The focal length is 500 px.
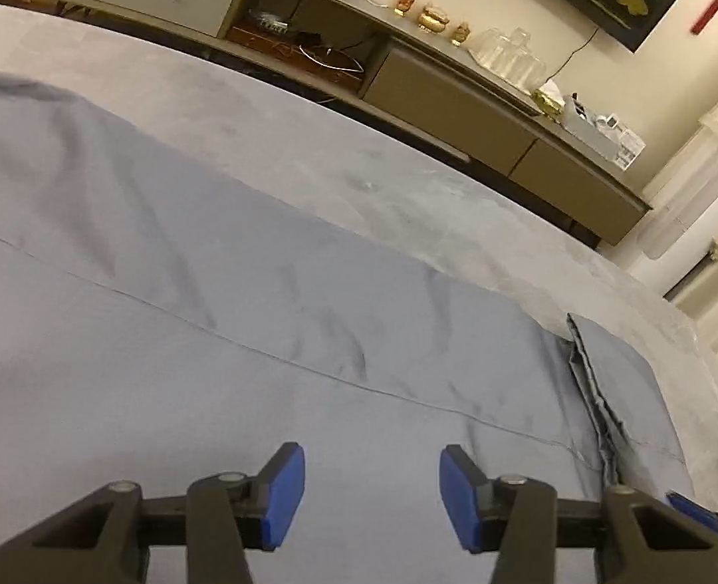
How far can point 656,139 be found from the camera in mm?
1751

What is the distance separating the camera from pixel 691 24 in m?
1.40

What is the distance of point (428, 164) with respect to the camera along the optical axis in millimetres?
562

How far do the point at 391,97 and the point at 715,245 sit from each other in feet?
4.39

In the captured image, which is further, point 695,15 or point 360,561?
point 695,15

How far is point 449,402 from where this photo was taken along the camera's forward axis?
0.29 metres

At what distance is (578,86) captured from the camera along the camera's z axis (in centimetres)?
166.4

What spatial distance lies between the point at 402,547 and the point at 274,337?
0.12 meters

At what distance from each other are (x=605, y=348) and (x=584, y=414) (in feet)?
0.28

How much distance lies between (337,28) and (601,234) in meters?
1.20

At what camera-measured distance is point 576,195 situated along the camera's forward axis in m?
1.62

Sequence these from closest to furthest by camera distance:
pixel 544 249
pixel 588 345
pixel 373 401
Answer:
pixel 373 401, pixel 588 345, pixel 544 249

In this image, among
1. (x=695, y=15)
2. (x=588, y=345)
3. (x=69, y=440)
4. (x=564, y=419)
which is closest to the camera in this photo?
(x=69, y=440)

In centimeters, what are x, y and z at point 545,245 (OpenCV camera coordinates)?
(22.7, -6.0, 58.0)

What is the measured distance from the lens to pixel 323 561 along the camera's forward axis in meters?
0.19

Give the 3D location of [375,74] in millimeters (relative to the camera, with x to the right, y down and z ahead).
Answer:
(47, -654, 1398)

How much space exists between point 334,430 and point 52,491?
0.455 feet

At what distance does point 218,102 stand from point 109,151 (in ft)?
0.62

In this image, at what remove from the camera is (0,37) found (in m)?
0.36

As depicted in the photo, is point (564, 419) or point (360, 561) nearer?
point (360, 561)

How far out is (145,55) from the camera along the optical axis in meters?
0.44

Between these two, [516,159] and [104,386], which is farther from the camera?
[516,159]

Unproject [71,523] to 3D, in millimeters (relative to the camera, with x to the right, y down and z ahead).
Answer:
(-54, 41, 73)
